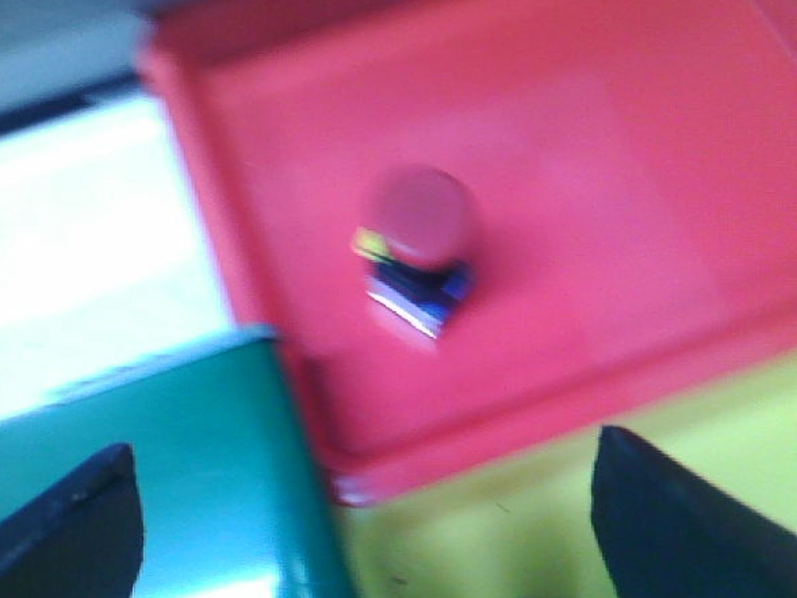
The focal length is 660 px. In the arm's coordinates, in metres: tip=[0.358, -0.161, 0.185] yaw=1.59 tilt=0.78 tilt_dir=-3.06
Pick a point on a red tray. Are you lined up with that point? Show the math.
Red tray: pixel (617, 130)
Spot straight below the gripper: (401, 555)
Gap right in the image ≈ 0.114 m
Gap up in the image ≈ 0.195 m
Image right, in the arm's axes = (cos(yaw), sin(yaw)) = (cos(1.59), sin(1.59)) = (-0.019, 1.000)
Image up, in the arm's axes = (-sin(yaw), cos(yaw)) = (-1.000, -0.019)
Move = gap right × image right + gap up × image up = 0.114 × (-0.019, 1.000) + 0.195 × (-1.000, -0.019) = (-0.197, 0.110) m
Target = tip + move = (0.358, -0.161) + (-0.197, 0.110) = (0.161, -0.051) m
Length of the move = √((-0.197)² + 0.110²) = 0.226 m
Lined up (within 0.02 m)? 0.226 ≥ 0.02, so no
